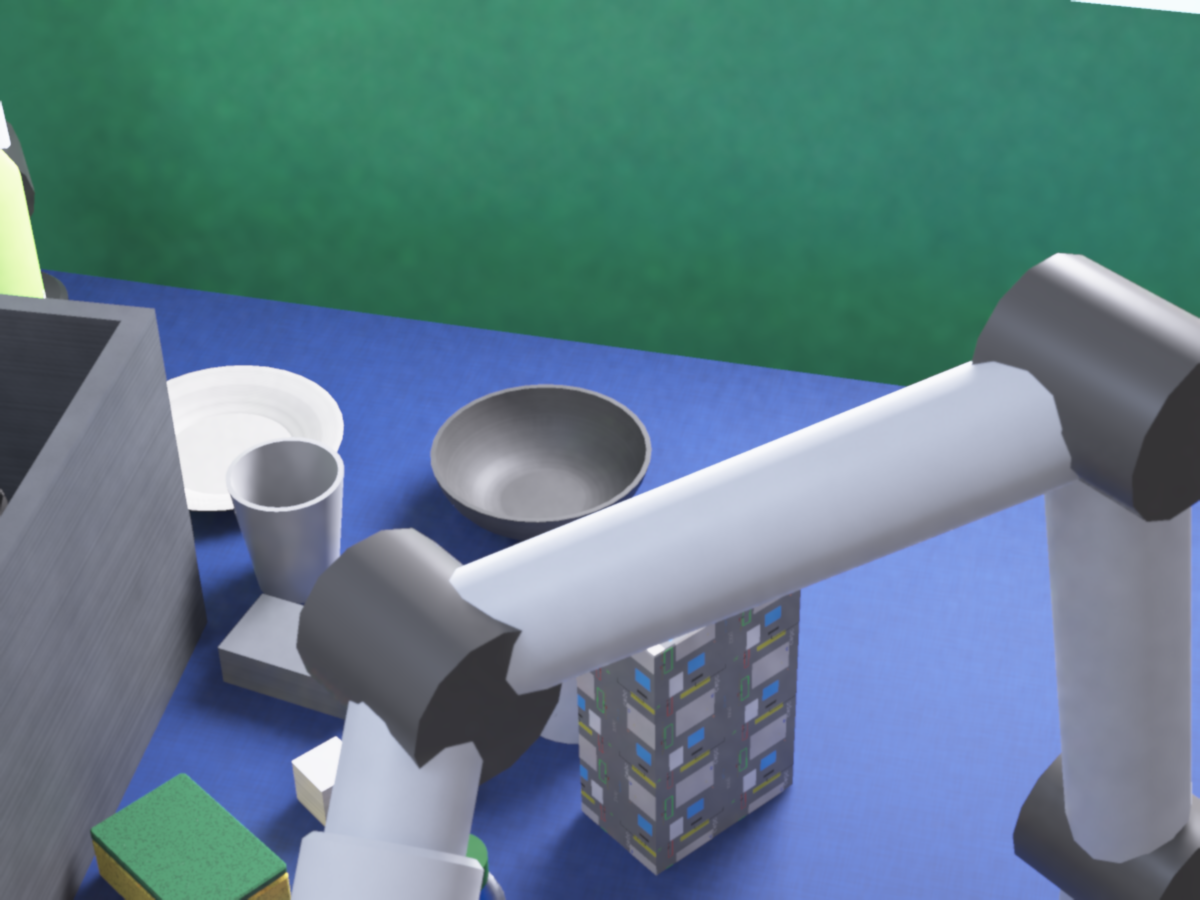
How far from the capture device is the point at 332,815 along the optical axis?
84.4cm

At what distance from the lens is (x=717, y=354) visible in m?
1.653

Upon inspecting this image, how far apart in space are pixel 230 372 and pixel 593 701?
1.491ft

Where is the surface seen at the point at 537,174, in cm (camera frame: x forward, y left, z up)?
(159.8, 4.3, 18.8)

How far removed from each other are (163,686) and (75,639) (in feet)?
0.457

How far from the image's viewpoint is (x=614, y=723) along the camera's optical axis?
1159mm

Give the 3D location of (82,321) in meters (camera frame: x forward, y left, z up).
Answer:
(1.214, 0.268, 0.067)

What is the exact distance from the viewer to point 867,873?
1193 millimetres

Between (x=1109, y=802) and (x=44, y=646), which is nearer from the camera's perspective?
(x=1109, y=802)

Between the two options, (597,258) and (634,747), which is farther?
(597,258)

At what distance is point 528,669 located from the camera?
84.1 centimetres

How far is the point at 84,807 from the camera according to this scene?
1193 millimetres

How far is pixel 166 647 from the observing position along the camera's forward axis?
4.228ft

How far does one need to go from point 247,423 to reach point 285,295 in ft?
0.813

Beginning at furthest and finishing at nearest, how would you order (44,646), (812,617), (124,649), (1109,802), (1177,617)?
(812,617), (124,649), (44,646), (1109,802), (1177,617)

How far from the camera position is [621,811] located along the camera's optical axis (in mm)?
1194

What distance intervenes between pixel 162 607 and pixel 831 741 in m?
0.370
